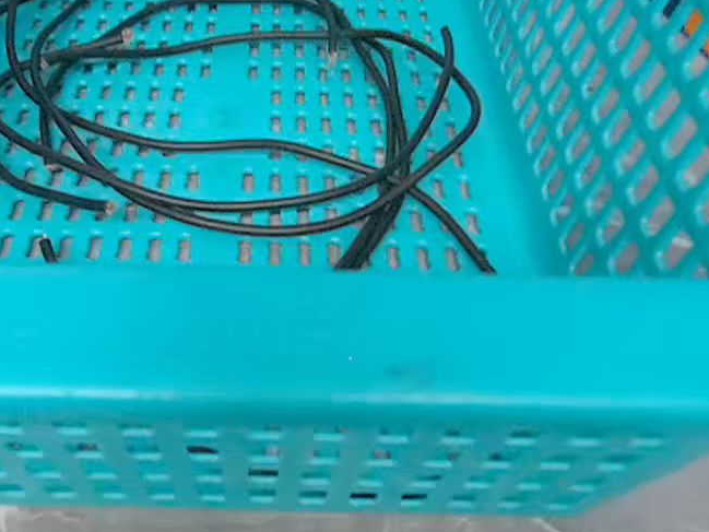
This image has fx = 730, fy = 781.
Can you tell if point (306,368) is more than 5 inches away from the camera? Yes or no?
No.
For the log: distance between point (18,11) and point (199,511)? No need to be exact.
About 23 centimetres apart.
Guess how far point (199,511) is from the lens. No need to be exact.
Roughly 17 centimetres from the viewpoint.
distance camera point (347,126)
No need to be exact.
Roughly 27 centimetres from the viewpoint.
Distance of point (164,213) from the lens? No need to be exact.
22 centimetres or so.
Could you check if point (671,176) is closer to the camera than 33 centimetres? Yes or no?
Yes.
